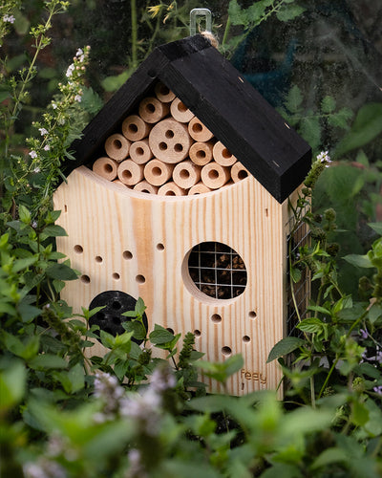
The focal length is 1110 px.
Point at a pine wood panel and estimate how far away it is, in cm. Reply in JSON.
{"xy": [167, 262], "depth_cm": 89.2}
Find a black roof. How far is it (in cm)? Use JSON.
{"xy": [213, 111], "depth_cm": 83.1}
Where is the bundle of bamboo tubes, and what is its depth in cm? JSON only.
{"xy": [167, 151], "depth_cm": 87.3}
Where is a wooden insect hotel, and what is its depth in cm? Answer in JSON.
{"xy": [188, 209], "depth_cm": 87.1}
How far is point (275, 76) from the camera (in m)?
1.129
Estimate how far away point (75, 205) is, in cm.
90.7
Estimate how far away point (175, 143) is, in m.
0.870
